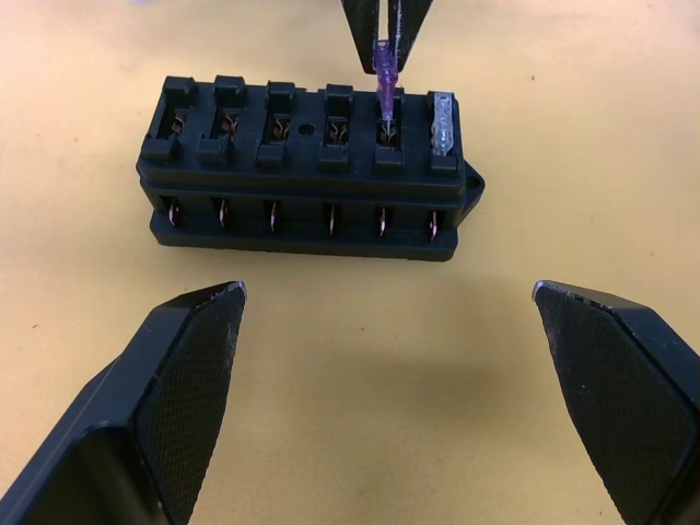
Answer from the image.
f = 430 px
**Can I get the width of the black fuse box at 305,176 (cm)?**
Approximately 4.7 cm.

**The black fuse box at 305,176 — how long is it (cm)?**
10.0 cm, roughly.

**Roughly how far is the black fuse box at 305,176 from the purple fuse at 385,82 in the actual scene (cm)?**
It's about 3.1 cm.

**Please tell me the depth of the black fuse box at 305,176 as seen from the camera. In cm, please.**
Depth: 11.3 cm.

